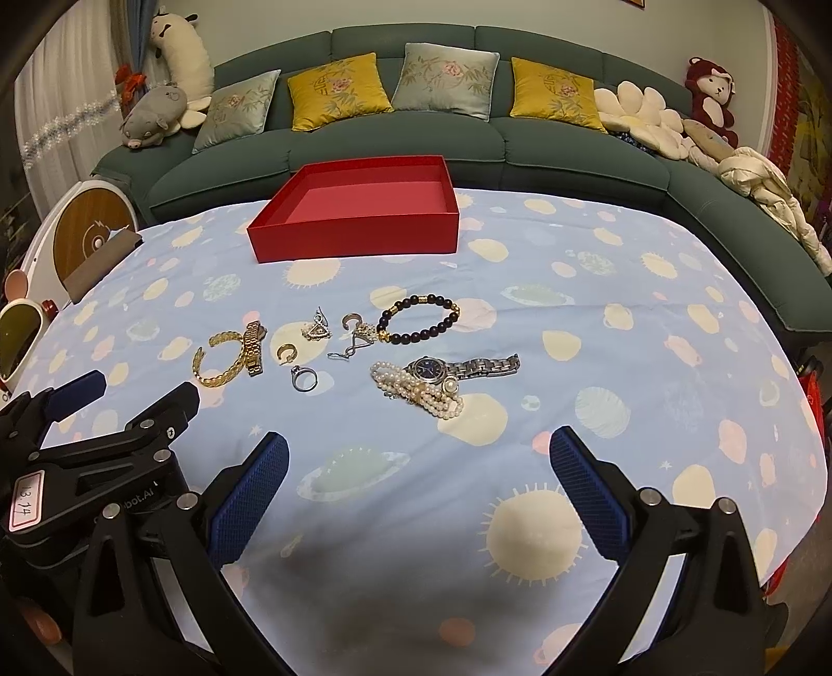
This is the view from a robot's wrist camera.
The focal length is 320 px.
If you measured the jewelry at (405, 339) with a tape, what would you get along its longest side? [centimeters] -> 7.5 centimeters
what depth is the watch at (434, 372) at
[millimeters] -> 233 millimeters
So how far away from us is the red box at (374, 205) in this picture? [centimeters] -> 43.9 centimeters
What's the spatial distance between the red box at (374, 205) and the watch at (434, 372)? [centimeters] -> 31.0 centimeters
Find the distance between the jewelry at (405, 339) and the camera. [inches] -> 10.1 inches
